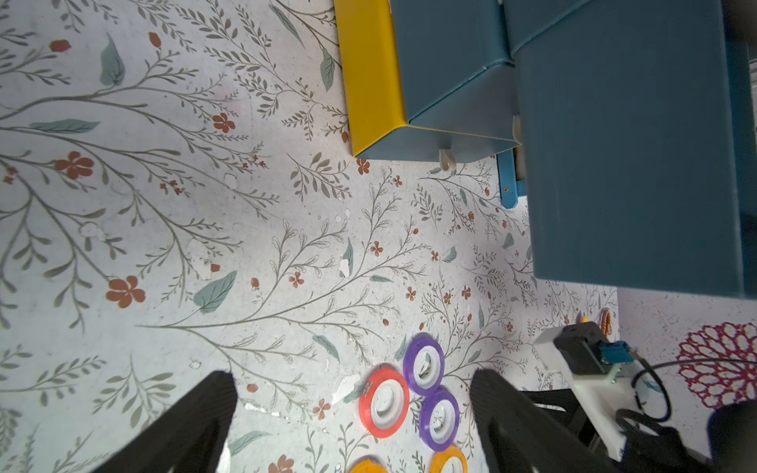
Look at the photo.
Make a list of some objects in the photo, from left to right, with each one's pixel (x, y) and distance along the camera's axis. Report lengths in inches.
- red tape roll: [383, 424], 9.7 in
- blue and yellow box: [394, 113], 7.9 in
- purple tape roll: [424, 360], 11.1 in
- purple tape roll: [439, 415], 11.2 in

